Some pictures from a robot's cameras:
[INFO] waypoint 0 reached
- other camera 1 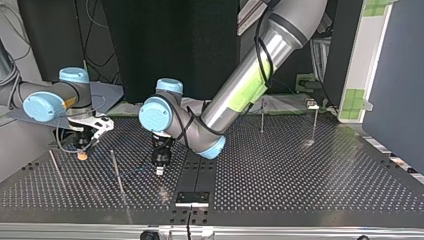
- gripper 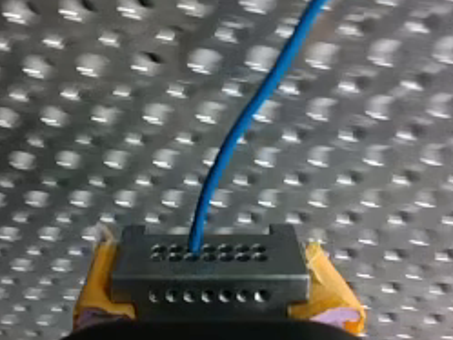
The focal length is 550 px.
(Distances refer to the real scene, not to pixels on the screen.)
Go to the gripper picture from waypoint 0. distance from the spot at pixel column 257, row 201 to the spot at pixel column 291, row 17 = 76 millimetres
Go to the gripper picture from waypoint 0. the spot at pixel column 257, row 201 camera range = 223 millimetres
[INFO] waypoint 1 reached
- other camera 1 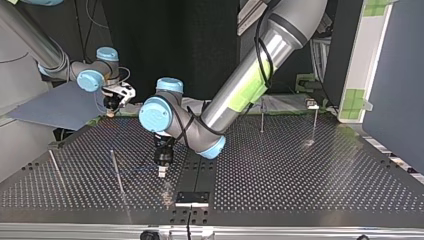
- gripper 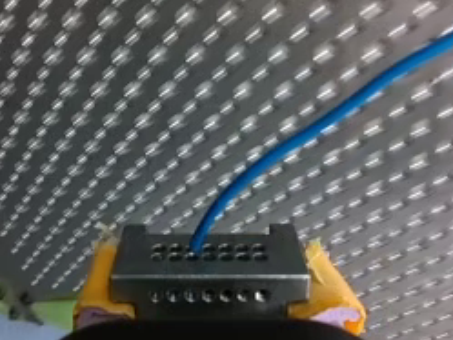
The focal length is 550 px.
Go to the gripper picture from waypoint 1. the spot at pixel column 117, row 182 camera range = 338 millimetres
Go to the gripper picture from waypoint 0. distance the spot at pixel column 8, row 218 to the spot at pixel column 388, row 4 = 178 millimetres
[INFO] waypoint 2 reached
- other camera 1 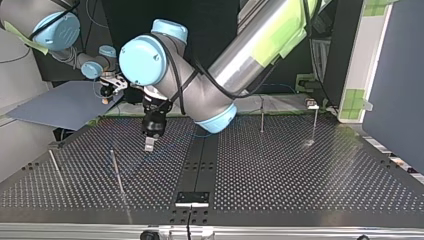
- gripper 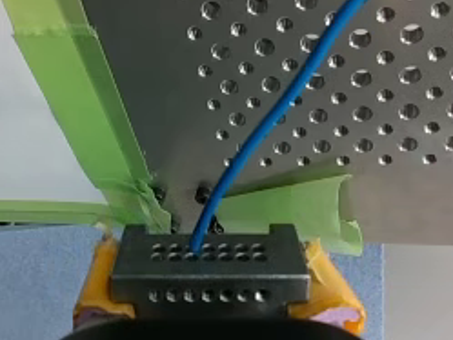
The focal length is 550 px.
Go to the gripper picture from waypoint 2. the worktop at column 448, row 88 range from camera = 247 millimetres
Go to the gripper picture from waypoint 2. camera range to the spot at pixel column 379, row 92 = 254 millimetres
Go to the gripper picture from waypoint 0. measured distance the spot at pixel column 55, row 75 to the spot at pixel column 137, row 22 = 38 millimetres
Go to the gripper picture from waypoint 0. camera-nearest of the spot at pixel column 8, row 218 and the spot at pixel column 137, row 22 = the spot at pixel column 137, row 22
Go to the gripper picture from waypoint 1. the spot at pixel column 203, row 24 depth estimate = 249 millimetres
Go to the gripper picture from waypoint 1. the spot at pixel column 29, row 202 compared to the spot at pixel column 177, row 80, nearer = the spot at pixel column 177, row 80
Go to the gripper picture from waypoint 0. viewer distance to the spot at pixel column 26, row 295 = 271 millimetres
